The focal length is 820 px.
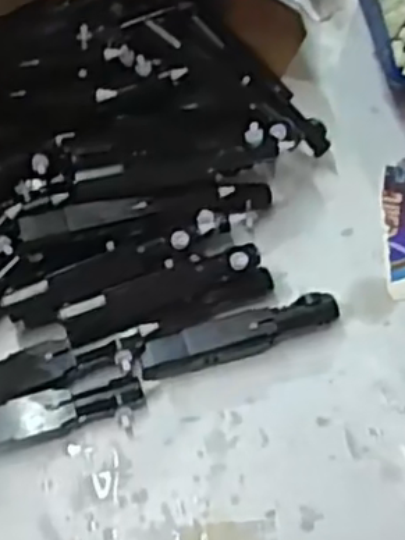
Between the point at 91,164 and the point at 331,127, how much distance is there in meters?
0.178

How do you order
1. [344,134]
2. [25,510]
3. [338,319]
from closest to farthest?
[25,510], [338,319], [344,134]

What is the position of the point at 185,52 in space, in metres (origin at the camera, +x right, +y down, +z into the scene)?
(-0.010, -0.135, 0.500)

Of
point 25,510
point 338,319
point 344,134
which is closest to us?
point 25,510

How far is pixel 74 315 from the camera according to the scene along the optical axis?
0.455 metres

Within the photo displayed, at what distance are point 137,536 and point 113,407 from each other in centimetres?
6.9

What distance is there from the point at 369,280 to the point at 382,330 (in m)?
0.031

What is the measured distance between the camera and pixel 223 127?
0.495 metres

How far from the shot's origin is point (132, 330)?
1.520 ft

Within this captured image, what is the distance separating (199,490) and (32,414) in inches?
3.92

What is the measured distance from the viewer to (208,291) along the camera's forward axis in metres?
0.483

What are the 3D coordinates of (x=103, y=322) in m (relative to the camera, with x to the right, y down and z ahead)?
(-0.056, 0.029, 0.458)

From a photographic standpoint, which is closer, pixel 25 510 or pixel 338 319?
pixel 25 510

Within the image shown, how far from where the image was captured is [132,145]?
472mm

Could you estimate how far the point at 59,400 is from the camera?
1.472ft

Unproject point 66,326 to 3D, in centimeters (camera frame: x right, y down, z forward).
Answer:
(-7.6, 3.1, 45.5)

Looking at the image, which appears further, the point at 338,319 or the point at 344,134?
the point at 344,134

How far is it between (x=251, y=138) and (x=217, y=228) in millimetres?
56

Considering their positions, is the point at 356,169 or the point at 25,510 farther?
the point at 356,169

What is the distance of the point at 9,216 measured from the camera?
1.577 feet

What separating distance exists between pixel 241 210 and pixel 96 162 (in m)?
0.098

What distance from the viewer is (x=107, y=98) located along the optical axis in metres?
0.466

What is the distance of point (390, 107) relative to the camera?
0.558 meters
